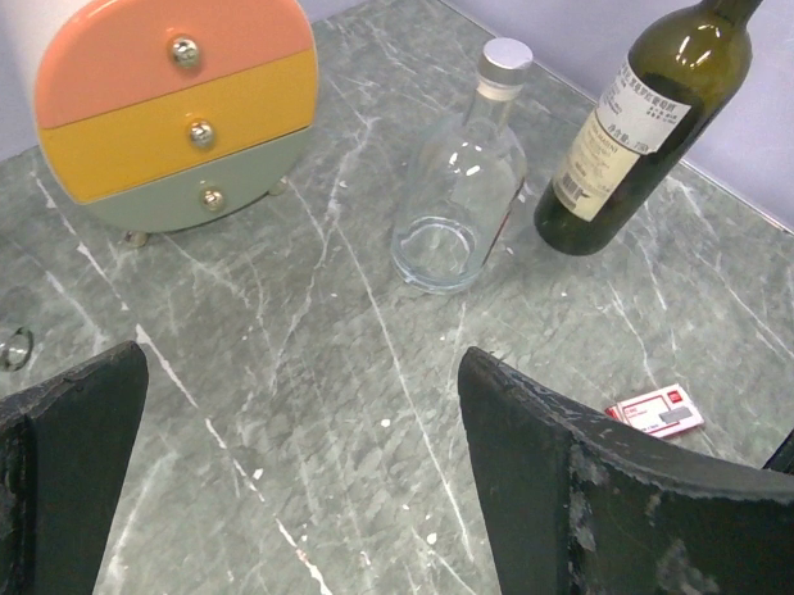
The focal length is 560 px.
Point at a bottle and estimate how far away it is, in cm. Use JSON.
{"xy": [681, 75], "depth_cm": 35.7}
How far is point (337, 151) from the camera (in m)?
0.63
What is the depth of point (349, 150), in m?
0.63
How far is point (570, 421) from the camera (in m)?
0.09
